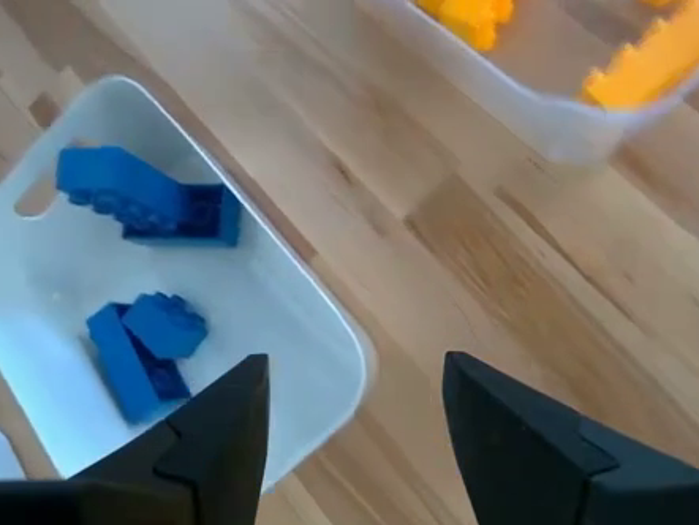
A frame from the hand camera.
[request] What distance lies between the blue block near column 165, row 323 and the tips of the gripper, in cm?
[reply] Approximately 18.5 cm
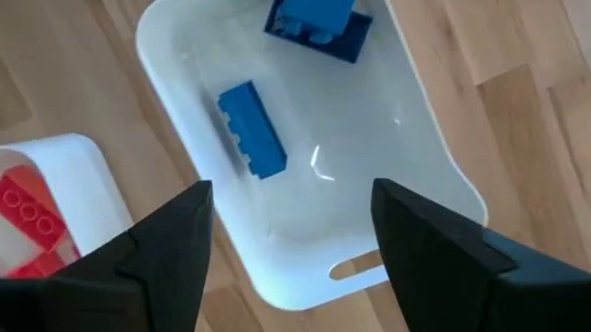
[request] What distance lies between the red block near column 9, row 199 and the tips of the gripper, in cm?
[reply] Approximately 27.7 cm
